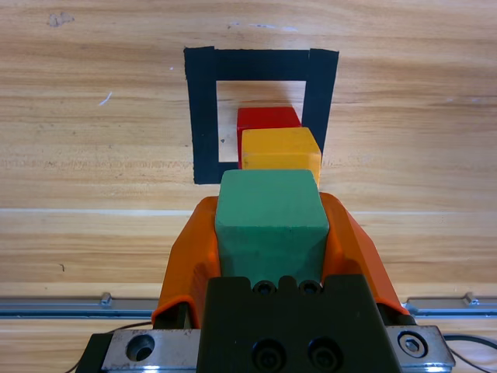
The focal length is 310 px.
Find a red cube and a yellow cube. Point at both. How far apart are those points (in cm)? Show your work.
Red cube: at (252, 118), depth ~ 20.5 cm
Yellow cube: at (272, 148), depth ~ 15.9 cm
Offset in the image plane ~ 2.7 cm
Depth offset = 20.5 - 15.9 = 4.6 cm
Total distance = sqrt(offset in the image plane**2 + depth offset**2) = sqrt(2.7**2 + 4.6**2) = 5.3 cm
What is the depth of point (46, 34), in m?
0.194
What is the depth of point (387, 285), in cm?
8.9
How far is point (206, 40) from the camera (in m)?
0.197
